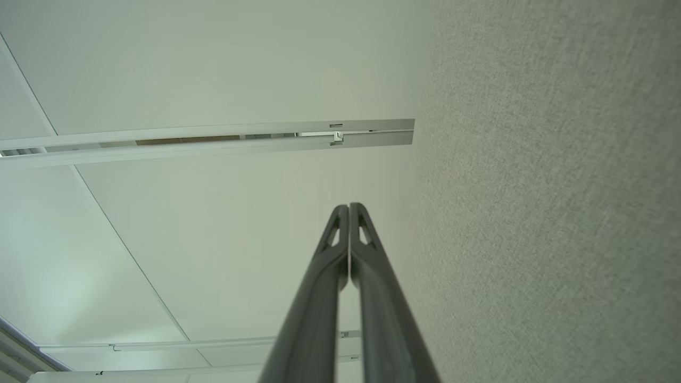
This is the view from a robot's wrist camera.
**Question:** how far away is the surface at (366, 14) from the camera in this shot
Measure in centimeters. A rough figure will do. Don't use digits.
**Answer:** Fifty-eight centimetres.

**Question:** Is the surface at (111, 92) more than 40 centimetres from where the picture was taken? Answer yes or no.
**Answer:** Yes.

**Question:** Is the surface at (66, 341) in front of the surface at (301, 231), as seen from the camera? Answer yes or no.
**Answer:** No.

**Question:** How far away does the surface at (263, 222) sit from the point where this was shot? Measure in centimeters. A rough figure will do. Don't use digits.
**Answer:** Eighty-eight centimetres.

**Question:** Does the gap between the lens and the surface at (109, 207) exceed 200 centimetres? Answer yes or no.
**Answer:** No.

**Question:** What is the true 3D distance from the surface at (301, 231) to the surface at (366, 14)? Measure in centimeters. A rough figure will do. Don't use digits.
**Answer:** Sixty-five centimetres.

